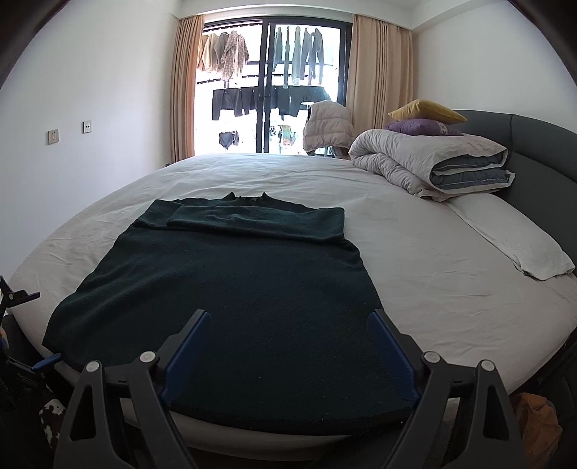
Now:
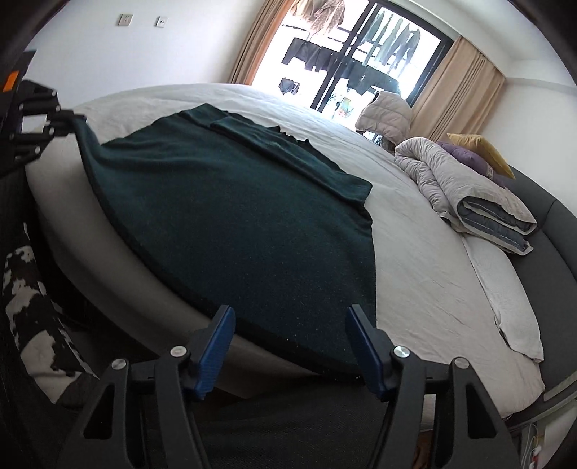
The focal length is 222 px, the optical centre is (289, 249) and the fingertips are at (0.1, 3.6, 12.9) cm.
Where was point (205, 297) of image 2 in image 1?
[230, 414]
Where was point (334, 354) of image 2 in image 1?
[372, 411]
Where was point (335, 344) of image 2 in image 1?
[369, 401]
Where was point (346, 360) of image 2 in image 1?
[386, 411]
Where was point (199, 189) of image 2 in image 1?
[180, 307]
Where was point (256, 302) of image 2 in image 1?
[278, 399]
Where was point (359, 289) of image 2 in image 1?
[372, 334]
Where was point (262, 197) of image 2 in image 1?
[242, 287]
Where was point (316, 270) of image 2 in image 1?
[322, 339]
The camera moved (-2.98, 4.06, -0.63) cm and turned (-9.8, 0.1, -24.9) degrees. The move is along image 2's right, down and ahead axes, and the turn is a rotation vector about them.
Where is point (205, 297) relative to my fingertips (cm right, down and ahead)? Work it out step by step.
In image 1: (230, 414)
Lens distortion: too large to triangulate
Estimated depth ≈ 16.6 cm
Right of the camera ≈ -6.8 cm
Down from the camera ≈ 3.9 cm
Offset = (right, down, depth) - fingertips = (-6.8, 3.9, 16.6) - (0.1, 3.6, 12.9) = (-6.9, 0.3, 3.7) cm
If I closed now, would that point be between the fingertips? no
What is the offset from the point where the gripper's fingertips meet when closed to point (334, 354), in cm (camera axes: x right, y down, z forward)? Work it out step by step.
In image 1: (372, 411)
Lens distortion: too large to triangulate
Estimated depth ≈ 17.6 cm
Right of the camera ≈ 4.0 cm
Down from the camera ≈ 9.2 cm
Offset = (right, down, depth) - fingertips = (4.0, 9.2, 17.6) - (0.1, 3.6, 12.9) = (3.9, 5.6, 4.7) cm
If I closed now, would that point be between the fingertips? no
